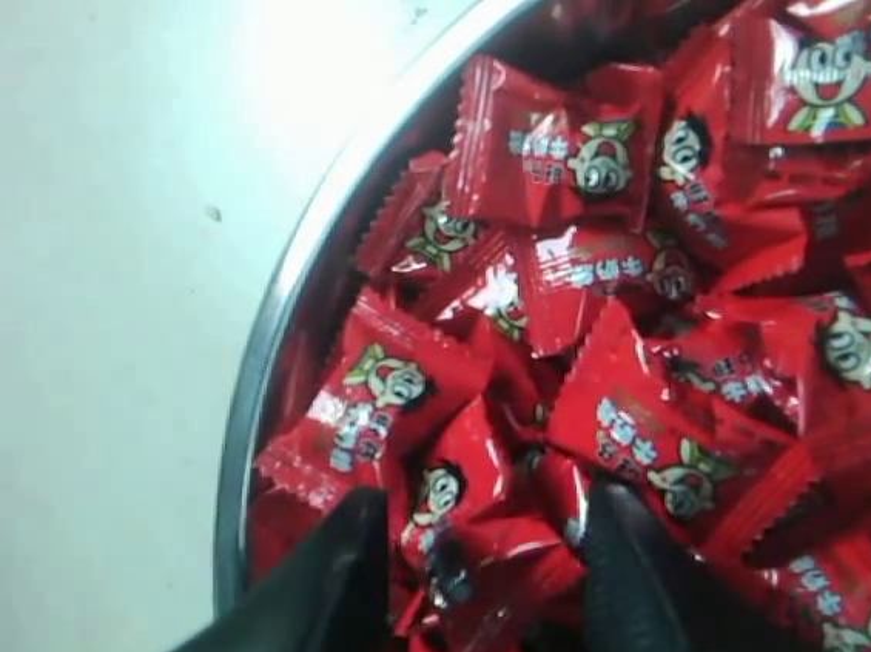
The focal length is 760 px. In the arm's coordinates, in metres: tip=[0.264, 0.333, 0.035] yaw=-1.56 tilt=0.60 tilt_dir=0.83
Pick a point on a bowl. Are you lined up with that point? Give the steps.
Bowl: at (285, 332)
Going straight down, the gripper lands at: (513, 527)
Offset right in the image ≈ -0.051 m
Offset up in the image ≈ 0.033 m
Image right, in the arm's axes = (cos(yaw), sin(yaw)) = (cos(-1.56), sin(-1.56)) = (0.011, -1.000)
Image up, in the arm's axes = (-sin(yaw), cos(yaw)) = (1.000, 0.011)
Move = offset right · image right + offset up · image up = -0.051 · (0.011, -1.000) + 0.033 · (1.000, 0.011) = (0.032, 0.051) m
Target = tip + move = (0.264, 0.333) + (0.032, 0.051) = (0.296, 0.384) m
Distance to move = √(0.032² + 0.051²) = 0.060 m
Lined up (within 0.02 m)? 0.060 ≥ 0.02, so no
